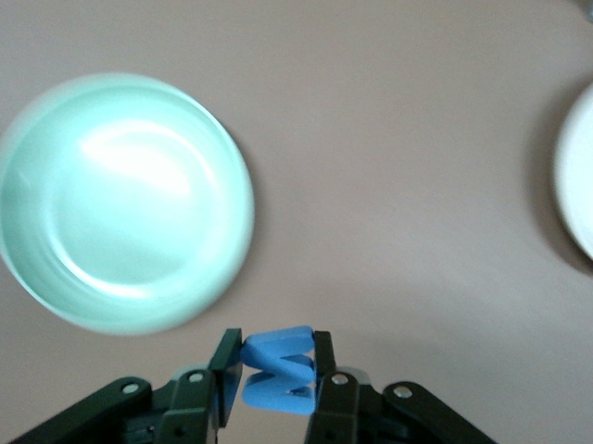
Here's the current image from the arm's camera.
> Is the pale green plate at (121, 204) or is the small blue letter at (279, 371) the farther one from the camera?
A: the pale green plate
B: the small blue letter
A
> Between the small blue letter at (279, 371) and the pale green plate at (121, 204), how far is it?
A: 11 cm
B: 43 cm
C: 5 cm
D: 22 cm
D
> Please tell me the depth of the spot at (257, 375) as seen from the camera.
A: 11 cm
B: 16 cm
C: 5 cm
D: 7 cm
B
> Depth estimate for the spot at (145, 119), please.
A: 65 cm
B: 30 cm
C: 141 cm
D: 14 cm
B
